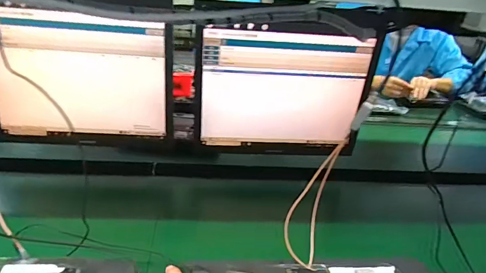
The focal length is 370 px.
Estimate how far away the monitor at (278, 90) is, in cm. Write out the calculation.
Edge pixels: (194, 76), (372, 76)
True span ≈ 36.9 cm
Apparent span = 372 - 194 = 178 px
Depth = focal length × true span / apparent span = 370 × 36.9 / 178 = 76.7 cm
